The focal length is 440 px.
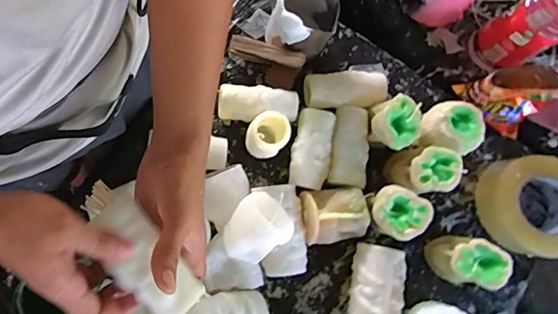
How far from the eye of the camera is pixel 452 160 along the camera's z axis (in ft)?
2.128

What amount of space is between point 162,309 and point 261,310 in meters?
0.244

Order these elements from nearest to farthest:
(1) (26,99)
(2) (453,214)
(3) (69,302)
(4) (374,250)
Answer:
1. (1) (26,99)
2. (3) (69,302)
3. (4) (374,250)
4. (2) (453,214)

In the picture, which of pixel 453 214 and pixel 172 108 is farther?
pixel 453 214

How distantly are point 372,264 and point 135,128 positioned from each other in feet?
1.218

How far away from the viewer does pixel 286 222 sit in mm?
580

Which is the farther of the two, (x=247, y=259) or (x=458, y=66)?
(x=458, y=66)

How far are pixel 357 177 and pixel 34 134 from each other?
43.3 centimetres

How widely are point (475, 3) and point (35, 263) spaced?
753 millimetres

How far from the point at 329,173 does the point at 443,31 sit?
0.308 metres

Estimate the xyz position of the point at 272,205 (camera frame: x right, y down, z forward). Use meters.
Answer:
(-0.012, 0.060, 0.587)

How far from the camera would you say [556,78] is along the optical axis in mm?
683

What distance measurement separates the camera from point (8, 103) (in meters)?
0.296

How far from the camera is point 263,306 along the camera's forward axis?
609 millimetres

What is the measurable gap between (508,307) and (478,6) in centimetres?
45.7

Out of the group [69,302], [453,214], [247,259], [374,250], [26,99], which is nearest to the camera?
[26,99]

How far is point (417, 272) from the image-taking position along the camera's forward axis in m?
0.696

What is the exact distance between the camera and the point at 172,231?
0.350 metres

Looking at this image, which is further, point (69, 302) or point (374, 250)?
point (374, 250)

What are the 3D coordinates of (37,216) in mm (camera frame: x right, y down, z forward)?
(-188, 47, 323)

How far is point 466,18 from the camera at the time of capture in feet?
2.553

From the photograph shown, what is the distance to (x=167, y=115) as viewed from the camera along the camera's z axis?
1.256 ft

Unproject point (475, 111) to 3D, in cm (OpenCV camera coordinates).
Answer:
(25.9, -6.6, 66.4)
